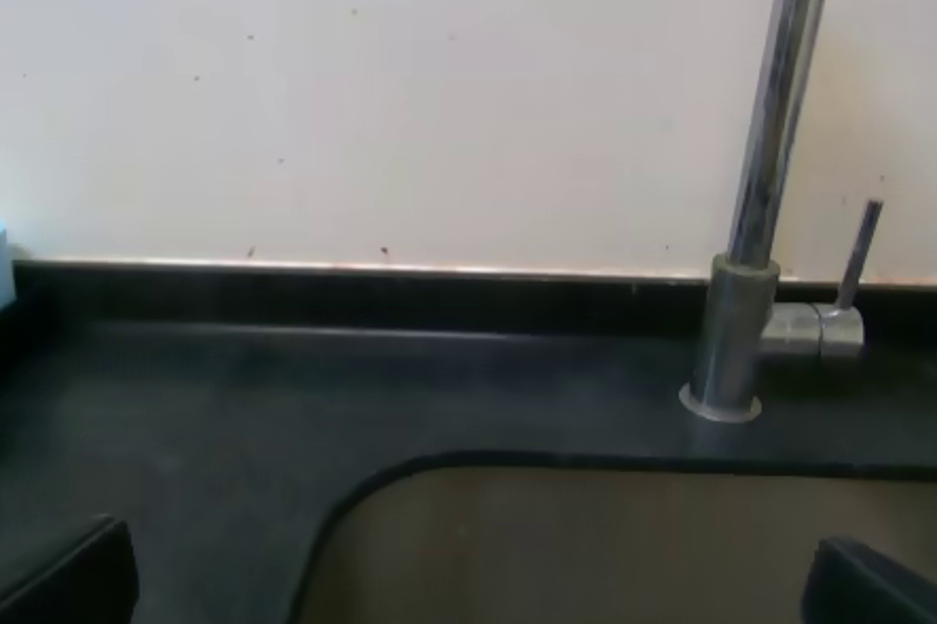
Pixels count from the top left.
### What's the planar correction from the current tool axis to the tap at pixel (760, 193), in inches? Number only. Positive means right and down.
[5.7, 1.5]

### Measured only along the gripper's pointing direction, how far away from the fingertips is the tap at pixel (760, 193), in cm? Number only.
28.4

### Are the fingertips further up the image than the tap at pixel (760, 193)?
no

